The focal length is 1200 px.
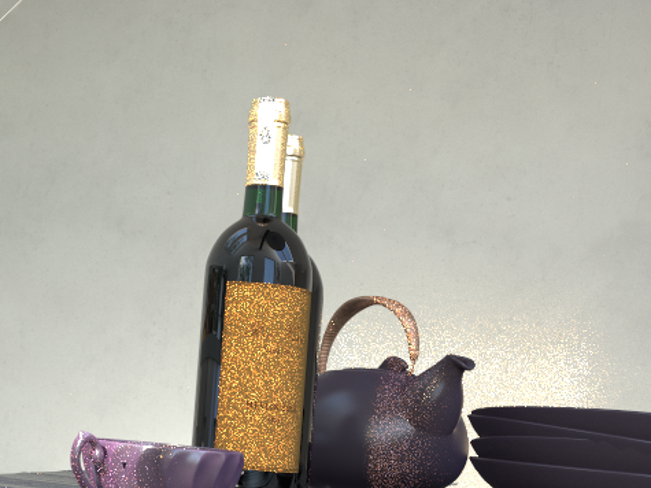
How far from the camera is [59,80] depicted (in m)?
5.11

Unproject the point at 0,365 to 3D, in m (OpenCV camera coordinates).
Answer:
(-1.36, 0.50, 4.95)

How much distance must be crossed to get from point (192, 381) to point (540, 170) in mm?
1518

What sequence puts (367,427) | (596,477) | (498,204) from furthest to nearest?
(498,204), (367,427), (596,477)

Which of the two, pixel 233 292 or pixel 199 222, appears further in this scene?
pixel 199 222

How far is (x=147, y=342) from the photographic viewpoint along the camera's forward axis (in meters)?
4.87

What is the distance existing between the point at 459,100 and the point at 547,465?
3951 millimetres

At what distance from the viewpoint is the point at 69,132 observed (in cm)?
507

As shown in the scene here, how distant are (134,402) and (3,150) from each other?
125 cm

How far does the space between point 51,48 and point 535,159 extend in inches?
79.0

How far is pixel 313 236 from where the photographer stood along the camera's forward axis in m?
4.85

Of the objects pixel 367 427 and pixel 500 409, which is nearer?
pixel 500 409

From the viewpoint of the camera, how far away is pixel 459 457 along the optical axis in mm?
1351

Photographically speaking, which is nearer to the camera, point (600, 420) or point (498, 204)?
point (600, 420)

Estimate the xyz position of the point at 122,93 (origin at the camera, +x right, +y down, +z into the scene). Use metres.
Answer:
(-0.83, -0.63, 5.06)

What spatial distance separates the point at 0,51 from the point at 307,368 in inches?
172

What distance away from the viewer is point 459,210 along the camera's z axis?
4786 mm

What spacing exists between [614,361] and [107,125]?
2.15 meters

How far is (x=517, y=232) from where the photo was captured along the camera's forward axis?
4.74 m

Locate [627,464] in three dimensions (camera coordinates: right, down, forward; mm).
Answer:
(219, 167, 969)

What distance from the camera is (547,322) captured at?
15.3 ft

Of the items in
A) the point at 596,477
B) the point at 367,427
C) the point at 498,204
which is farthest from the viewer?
the point at 498,204

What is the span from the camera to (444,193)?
15.8 feet
